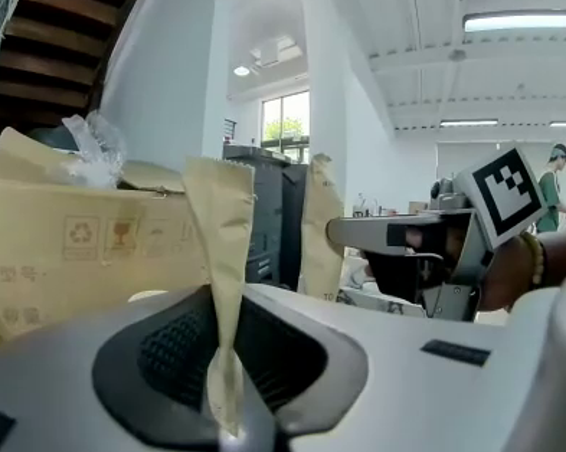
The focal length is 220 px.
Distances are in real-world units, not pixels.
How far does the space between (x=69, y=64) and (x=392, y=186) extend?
678.1 cm

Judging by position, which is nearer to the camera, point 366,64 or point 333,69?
point 333,69

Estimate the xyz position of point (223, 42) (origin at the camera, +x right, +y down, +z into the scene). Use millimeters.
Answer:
(-186, -703, 632)

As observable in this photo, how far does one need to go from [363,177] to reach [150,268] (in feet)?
20.206

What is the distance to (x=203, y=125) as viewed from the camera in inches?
25.05

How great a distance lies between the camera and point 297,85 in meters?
3.739

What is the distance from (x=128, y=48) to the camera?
100.8 centimetres

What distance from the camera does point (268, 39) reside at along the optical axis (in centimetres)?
282.1

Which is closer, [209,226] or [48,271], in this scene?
[209,226]

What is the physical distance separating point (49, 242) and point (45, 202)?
5.9 cm

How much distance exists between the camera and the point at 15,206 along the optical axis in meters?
0.139

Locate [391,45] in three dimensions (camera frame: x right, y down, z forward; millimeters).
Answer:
(1528, -2126, 2177)

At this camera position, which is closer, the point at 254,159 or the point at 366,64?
the point at 254,159

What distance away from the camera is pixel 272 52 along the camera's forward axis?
309.1 centimetres

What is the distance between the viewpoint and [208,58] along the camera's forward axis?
59.9cm

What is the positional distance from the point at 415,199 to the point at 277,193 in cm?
572.7

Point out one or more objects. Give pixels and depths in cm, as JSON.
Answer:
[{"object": "paper-sleeved toothbrush", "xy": [219, 248], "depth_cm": 9.3}]

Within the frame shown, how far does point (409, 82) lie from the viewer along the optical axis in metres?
3.118
